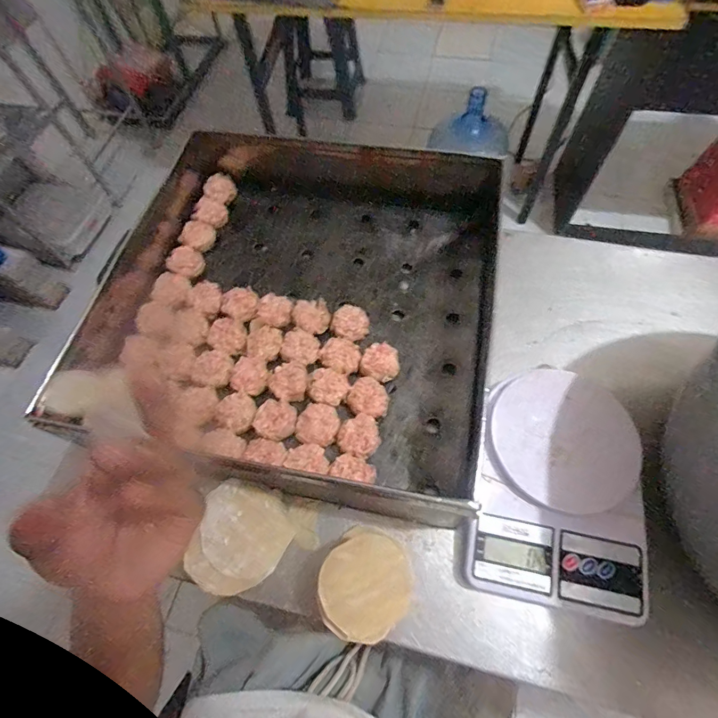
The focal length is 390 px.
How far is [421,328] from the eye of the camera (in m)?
0.466

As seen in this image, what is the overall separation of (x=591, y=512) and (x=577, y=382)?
12.3 centimetres

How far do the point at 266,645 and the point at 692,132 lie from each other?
252.3 centimetres

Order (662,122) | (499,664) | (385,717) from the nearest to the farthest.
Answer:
(499,664)
(385,717)
(662,122)

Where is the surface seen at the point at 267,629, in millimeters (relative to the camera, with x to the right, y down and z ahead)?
(-107, 319, 464)

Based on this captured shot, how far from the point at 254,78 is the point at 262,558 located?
5.246 feet

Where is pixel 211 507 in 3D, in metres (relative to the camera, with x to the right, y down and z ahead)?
(-0.138, 0.138, 0.367)

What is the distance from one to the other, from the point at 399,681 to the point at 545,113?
1808 millimetres

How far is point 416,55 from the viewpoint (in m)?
2.014

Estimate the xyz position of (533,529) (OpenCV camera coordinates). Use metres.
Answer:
(0.158, 0.154, 0.356)

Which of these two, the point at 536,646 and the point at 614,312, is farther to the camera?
the point at 614,312

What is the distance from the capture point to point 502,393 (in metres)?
0.400

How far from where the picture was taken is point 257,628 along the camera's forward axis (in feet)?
1.532

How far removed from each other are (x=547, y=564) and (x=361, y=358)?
0.847 feet

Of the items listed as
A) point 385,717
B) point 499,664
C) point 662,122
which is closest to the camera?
point 499,664

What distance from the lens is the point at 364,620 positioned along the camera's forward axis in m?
0.310

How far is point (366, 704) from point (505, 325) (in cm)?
46.8

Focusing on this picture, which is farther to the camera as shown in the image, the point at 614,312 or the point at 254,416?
the point at 614,312

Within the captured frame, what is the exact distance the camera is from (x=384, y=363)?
0.425 metres

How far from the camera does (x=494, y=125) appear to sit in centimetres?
126.3

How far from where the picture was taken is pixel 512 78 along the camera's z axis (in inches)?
83.56

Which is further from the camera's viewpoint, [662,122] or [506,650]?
[662,122]

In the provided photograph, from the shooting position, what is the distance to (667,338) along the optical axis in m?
0.450
